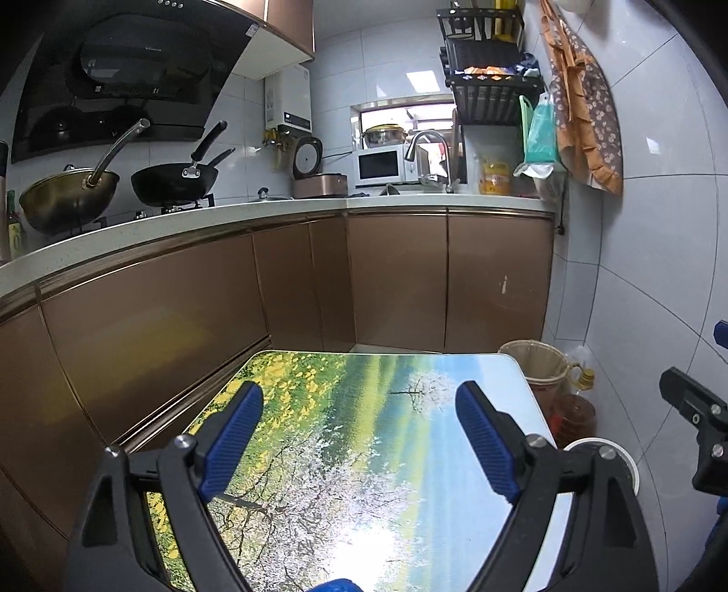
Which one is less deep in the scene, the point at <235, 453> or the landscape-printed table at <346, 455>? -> The point at <235, 453>
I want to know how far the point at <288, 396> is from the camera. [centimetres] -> 47.6 centimetres
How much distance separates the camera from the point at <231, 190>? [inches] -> 48.9 inches
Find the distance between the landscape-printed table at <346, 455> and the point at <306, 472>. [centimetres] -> 6.0 centimetres
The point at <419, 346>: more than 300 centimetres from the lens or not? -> No
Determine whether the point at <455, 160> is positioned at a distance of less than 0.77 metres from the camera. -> No
